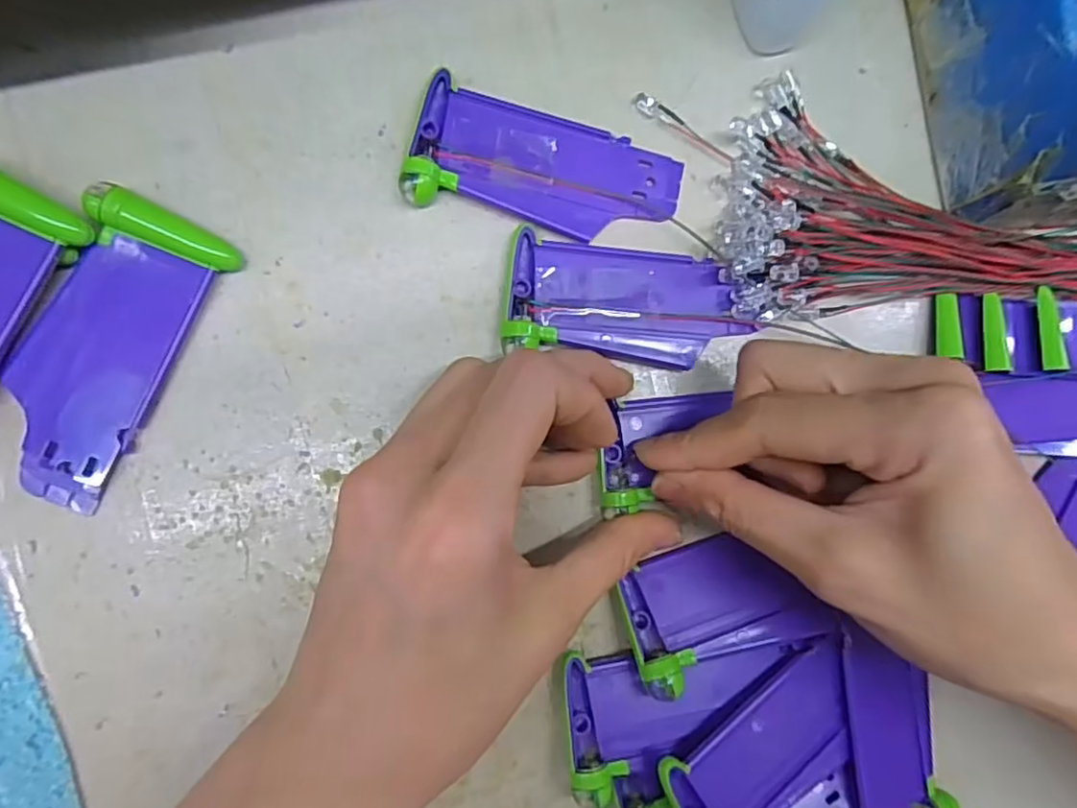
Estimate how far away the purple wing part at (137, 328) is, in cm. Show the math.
Opposite edges: (175, 212), (23, 488)
Physical size ~ 9.3 cm
Apparent size = sqrt((175 - 23)**2 + (488 - 212)**2) = 315 px
Focal length ~ 630 px
Distance = focal length * physical size / apparent size = 630 * 9.3 / 315 = 18.6 cm
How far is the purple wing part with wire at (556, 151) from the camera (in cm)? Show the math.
Opposite edges: (416, 119), (673, 216)
Physical size ~ 9.1 cm
Apparent size = sqrt((673 - 416)**2 + (216 - 119)**2) = 275 px
Distance = focal length * physical size / apparent size = 630 * 9.1 / 275 = 20.8 cm
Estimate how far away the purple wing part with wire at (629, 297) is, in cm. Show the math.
Opposite edges: (507, 289), (758, 326)
Physical size ~ 8.5 cm
Apparent size = sqrt((758 - 507)**2 + (326 - 289)**2) = 254 px
Distance = focal length * physical size / apparent size = 630 * 8.5 / 254 = 21.1 cm
